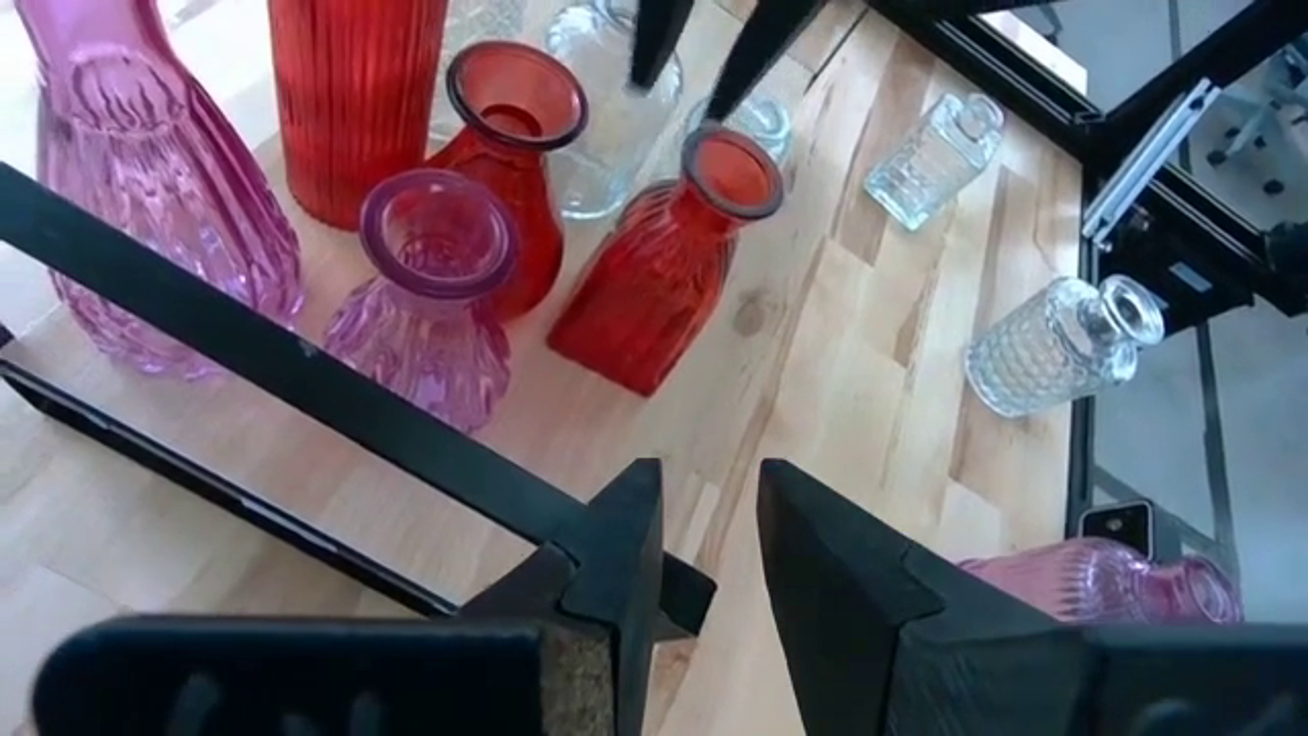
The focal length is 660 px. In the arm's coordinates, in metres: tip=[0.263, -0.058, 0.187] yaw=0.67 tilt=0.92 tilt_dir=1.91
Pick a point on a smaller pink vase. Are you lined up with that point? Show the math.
Smaller pink vase: pixel (415, 334)
Spot straight below the gripper: (493, 638)
Gap right in the picture ≈ -0.053 m
Gap up in the picture ≈ 0.061 m
Picture right, in the arm's axes = (cos(yaw), sin(yaw)) = (cos(0.67), sin(0.67)) = (0.784, 0.621)
Picture up, in the arm's axes = (-sin(yaw), cos(yaw)) = (-0.621, 0.784)
Move = gap right · picture right + gap up · picture up = -0.053 · (0.784, 0.621) + 0.061 · (-0.621, 0.784) = (-0.079, 0.015) m
New position = tip + move = (0.263, -0.058) + (-0.079, 0.015) = (0.184, -0.043) m
Length of the move = √((-0.079)² + 0.015²) = 0.080 m
Lined up (within 0.02 m)? 0.080 ≥ 0.02, so no
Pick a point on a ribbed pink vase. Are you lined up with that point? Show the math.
Ribbed pink vase: pixel (1084, 579)
Spot straight below the gripper: (493, 638)
Gap right in the picture ≈ 0.236 m
Gap up in the picture ≈ 0.025 m
Picture right, in the arm's axes = (cos(yaw), sin(yaw)) = (cos(0.67), sin(0.67)) = (0.784, 0.621)
Picture up, in the arm's axes = (-sin(yaw), cos(yaw)) = (-0.621, 0.784)
Move = gap right · picture right + gap up · picture up = 0.236 · (0.784, 0.621) + 0.025 · (-0.621, 0.784) = (0.169, 0.166) m
New position = tip + move = (0.263, -0.058) + (0.169, 0.166) = (0.432, 0.108) m
Length of the move = √(0.169² + 0.166²) = 0.237 m
Lined up (within 0.02 m)? 0.237 ≥ 0.02, so no
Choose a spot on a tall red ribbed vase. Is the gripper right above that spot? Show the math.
Tall red ribbed vase: pixel (356, 48)
Spot straight below the gripper: (493, 638)
Gap right in the picture ≈ -0.086 m
Gap up in the picture ≈ 0.145 m
Picture right, in the arm's axes = (cos(yaw), sin(yaw)) = (cos(0.67), sin(0.67)) = (0.784, 0.621)
Picture up, in the arm's axes = (-sin(yaw), cos(yaw)) = (-0.621, 0.784)
Move = gap right · picture right + gap up · picture up = -0.086 · (0.784, 0.621) + 0.145 · (-0.621, 0.784) = (-0.157, 0.060) m
New position = tip + move = (0.263, -0.058) + (-0.157, 0.060) = (0.106, 0.002) m
Length of the move = √((-0.157)² + 0.060²) = 0.168 m
Lined up (within 0.02 m)? 0.168 ≥ 0.02, so no
